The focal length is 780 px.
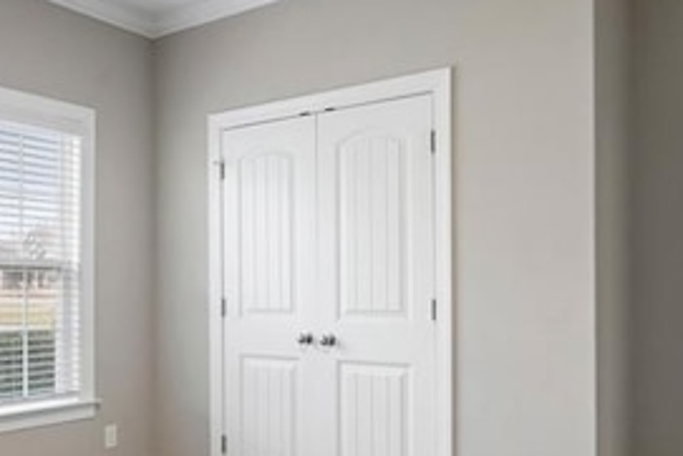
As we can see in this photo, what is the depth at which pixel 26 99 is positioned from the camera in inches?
149

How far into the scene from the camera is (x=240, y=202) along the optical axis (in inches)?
166

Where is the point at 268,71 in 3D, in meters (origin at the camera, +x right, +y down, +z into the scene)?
(-0.40, -0.82, 4.16)

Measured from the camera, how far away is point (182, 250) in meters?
4.43

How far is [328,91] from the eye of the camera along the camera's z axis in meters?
3.94

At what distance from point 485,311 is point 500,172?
0.60 m

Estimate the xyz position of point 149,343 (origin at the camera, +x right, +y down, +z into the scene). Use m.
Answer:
(-1.14, 0.69, 4.47)

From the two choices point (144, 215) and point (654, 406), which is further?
point (144, 215)

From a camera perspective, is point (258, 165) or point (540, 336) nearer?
point (540, 336)

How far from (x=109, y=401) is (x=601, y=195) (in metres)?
2.71

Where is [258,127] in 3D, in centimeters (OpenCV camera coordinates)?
(-46, -53, 416)

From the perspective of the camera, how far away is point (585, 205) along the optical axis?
325 centimetres

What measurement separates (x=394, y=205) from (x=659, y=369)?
1411 mm

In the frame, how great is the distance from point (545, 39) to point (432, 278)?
1.11m

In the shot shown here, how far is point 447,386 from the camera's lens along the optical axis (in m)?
3.49

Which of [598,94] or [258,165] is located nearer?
[598,94]

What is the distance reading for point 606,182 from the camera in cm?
339

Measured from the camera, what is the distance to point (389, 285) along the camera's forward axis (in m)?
3.70

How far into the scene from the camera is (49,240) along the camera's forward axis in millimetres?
3928

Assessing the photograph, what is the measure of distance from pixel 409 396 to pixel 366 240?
762 millimetres

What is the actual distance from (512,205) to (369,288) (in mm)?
783
